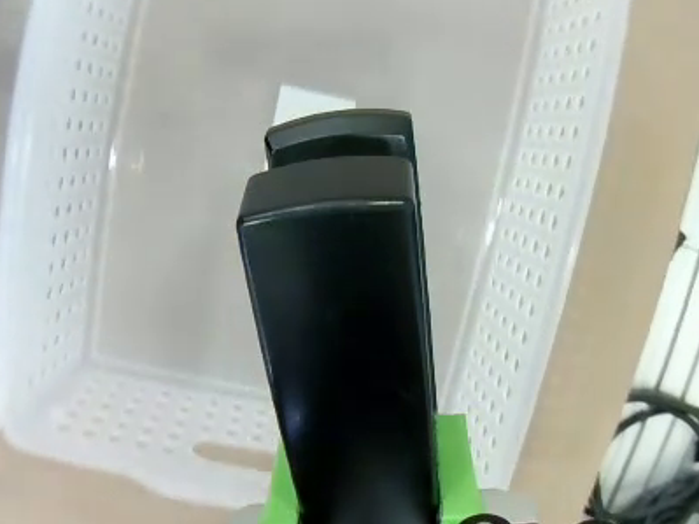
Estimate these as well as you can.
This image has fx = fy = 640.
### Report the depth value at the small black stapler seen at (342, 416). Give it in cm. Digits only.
10.6

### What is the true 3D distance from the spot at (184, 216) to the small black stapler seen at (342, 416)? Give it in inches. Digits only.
8.2

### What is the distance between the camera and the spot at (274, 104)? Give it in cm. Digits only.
28.6

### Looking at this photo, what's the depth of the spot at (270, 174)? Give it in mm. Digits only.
99

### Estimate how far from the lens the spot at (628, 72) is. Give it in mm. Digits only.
295

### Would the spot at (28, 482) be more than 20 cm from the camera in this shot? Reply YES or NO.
YES

